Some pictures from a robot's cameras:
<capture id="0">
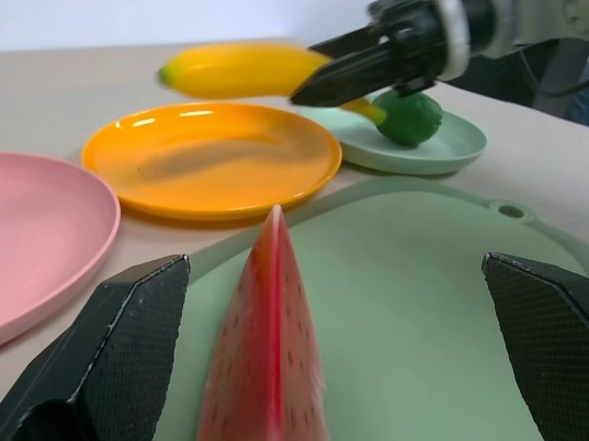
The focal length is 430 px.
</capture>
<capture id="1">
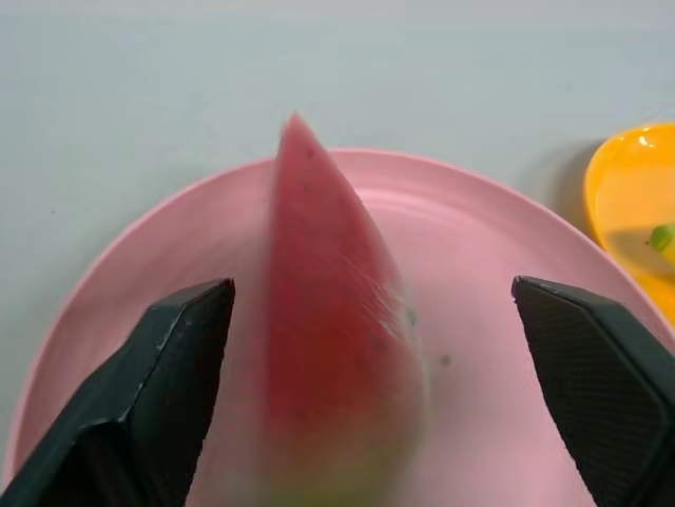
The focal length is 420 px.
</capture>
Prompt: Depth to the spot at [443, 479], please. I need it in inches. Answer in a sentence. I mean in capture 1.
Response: The spot at [443, 479] appears at a camera distance of 4.3 in.

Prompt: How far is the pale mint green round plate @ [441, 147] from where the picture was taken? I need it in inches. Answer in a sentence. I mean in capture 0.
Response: Looking through the camera, the pale mint green round plate @ [441, 147] is about 17.3 in away.

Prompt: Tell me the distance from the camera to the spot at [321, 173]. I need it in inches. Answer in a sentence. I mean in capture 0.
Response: Along the camera's viewing axis, the spot at [321, 173] is 13.3 in out.

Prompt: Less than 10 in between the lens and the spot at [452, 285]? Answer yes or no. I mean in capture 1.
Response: Yes.

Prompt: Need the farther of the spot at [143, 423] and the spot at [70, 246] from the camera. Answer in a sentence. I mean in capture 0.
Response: Ranking the spot at [143, 423] and the spot at [70, 246] by depth, the farther comes out as the spot at [70, 246].

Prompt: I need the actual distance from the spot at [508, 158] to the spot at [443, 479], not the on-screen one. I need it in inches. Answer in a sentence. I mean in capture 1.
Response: The Euclidean distance from the spot at [508, 158] to the spot at [443, 479] measures 7.0 in.

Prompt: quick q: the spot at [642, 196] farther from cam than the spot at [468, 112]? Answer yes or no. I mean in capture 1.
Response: No.

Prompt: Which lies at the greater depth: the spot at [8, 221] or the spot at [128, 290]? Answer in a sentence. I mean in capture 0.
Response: Between the spot at [8, 221] and the spot at [128, 290], the one lying at greater depth is the spot at [8, 221].

